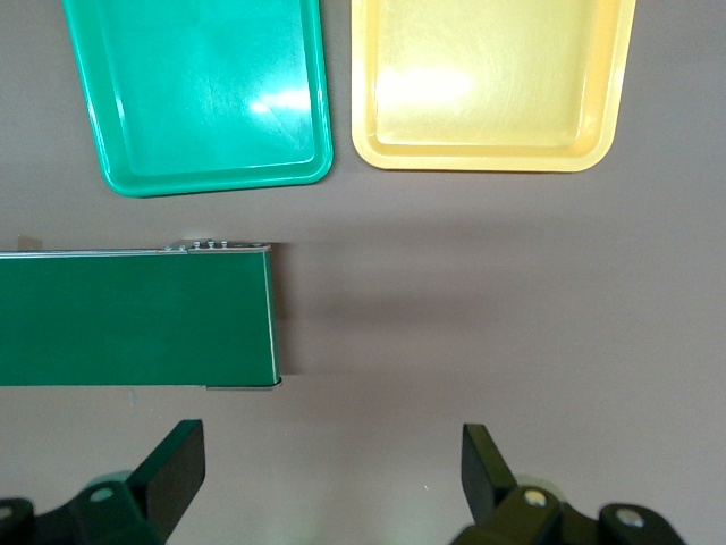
The distance between the lens and the spot at pixel (610,56) is 16.7 inches.
Of the spot at pixel (541,273) and the spot at pixel (388,501), the one farther from the camera is the spot at pixel (388,501).
The depth of the spot at pixel (683,316) is 20.2 inches.
The depth of the spot at pixel (57,86) is 18.6 inches.
